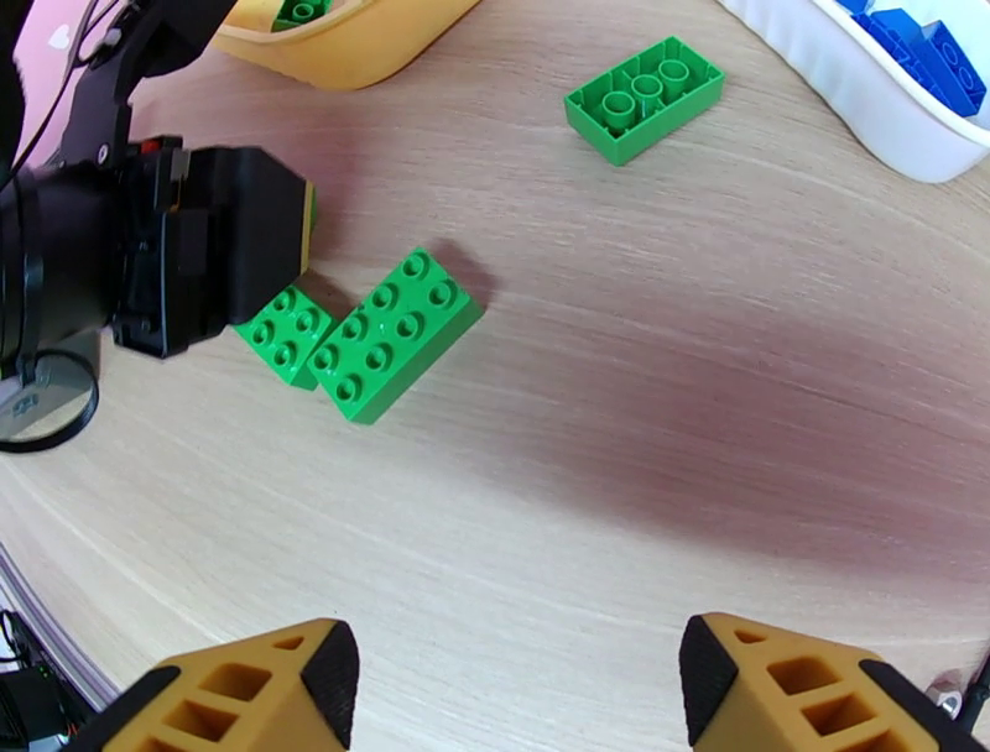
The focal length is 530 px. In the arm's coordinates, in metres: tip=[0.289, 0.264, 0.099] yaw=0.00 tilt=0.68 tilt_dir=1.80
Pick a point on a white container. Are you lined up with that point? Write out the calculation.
White container: at (899, 121)
Going straight down, the gripper lands at: (566, 573)
Error right in the image ≈ 0.146 m
Error up in the image ≈ 0.159 m
Image right, in the arm's axes = (cos(yaw), sin(yaw)) = (cos(0.00), sin(0.00)) = (1.000, 0.000)
Image up, in the arm's axes = (-sin(yaw), cos(yaw)) = (0.000, 1.000)
Move = error right * image right + error up * image up = 0.146 * (1.000, 0.000) + 0.159 * (0.000, 1.000) = (0.146, 0.159) m
New position = tip + move = (0.289, 0.264) + (0.146, 0.159) = (0.435, 0.423) m
Distance to move = sqrt(0.146^2 + 0.159^2) = 0.216 m
Lined up (within 0.02 m)? 0.216 >= 0.02, so no
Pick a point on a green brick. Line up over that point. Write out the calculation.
Green brick: at (637, 103)
Going straight down, the gripper lands at: (566, 573)
Error right in the image ≈ 0.039 m
Error up in the image ≈ 0.179 m
Image right, in the arm's axes = (cos(yaw), sin(yaw)) = (cos(0.00), sin(0.00)) = (1.000, 0.000)
Image up, in the arm's axes = (-sin(yaw), cos(yaw)) = (0.000, 1.000)
Move = error right * image right + error up * image up = 0.039 * (1.000, 0.000) + 0.179 * (0.000, 1.000) = (0.039, 0.179) m
New position = tip + move = (0.289, 0.264) + (0.039, 0.179) = (0.328, 0.443) m
Distance to move = sqrt(0.039^2 + 0.179^2) = 0.183 m
Lined up to begin with (within 0.02 m)? 0.183 >= 0.02, so no
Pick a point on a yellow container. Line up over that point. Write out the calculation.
Yellow container: at (365, 40)
Going straight down, the gripper lands at: (566, 573)
Error right in the image ≈ -0.076 m
Error up in the image ≈ 0.223 m
Image right, in the arm's axes = (cos(yaw), sin(yaw)) = (cos(0.00), sin(0.00)) = (1.000, 0.000)
Image up, in the arm's axes = (-sin(yaw), cos(yaw)) = (0.000, 1.000)
Move = error right * image right + error up * image up = -0.076 * (1.000, 0.000) + 0.223 * (0.000, 1.000) = (-0.076, 0.223) m
New position = tip + move = (0.289, 0.264) + (-0.076, 0.223) = (0.213, 0.487) m
Distance to move = sqrt((-0.076)^2 + 0.223^2) = 0.236 m
Lined up to begin with (within 0.02 m)? 0.236 >= 0.02, so no
